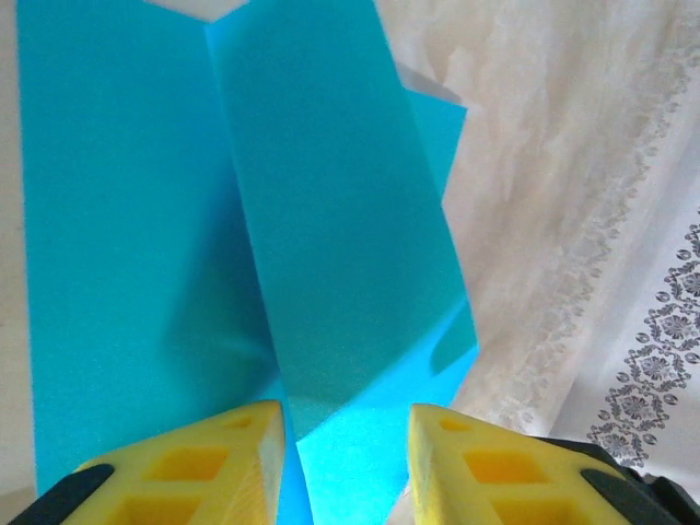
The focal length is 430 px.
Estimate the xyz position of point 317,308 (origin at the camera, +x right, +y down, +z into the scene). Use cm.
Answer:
(-0.5, 0.8, 8.5)

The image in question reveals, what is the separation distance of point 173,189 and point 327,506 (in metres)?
0.093

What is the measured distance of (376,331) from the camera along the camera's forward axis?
89 mm

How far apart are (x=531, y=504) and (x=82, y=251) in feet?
0.229

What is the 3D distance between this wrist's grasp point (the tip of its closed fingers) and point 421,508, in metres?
0.022

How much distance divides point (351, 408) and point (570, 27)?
14.3cm

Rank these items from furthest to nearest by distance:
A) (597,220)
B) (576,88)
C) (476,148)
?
(597,220), (576,88), (476,148)

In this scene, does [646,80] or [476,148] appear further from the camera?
[646,80]

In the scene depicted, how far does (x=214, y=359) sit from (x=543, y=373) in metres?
0.340

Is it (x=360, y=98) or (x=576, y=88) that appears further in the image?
(x=576, y=88)

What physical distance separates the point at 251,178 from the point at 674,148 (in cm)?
51.2

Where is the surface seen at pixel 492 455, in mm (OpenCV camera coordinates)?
(25, 31, 70)

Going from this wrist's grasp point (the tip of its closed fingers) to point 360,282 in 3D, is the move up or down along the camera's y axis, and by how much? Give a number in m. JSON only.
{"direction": "up", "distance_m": 0.031}

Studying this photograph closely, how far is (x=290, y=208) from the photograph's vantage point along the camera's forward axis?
0.077m

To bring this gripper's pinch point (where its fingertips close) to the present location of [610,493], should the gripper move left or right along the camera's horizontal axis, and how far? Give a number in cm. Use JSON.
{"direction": "right", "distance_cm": 3.5}

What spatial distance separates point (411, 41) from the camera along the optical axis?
0.293 ft

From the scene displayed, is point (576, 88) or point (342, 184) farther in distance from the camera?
point (576, 88)

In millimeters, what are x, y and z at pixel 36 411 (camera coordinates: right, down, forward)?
(-44, 21, 61)

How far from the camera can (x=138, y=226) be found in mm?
62

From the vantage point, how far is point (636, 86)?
0.770 ft

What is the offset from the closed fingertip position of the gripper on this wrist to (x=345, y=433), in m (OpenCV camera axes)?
(0.000, 0.003, 0.003)

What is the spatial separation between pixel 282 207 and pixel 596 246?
31.6cm

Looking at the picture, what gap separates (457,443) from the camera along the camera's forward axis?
0.071 meters

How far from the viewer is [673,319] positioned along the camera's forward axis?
0.548 m

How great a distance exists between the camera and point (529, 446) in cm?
7.0

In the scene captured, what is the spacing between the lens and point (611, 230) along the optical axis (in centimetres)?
34.0

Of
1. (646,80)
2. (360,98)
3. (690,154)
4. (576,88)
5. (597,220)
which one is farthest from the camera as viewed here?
(690,154)
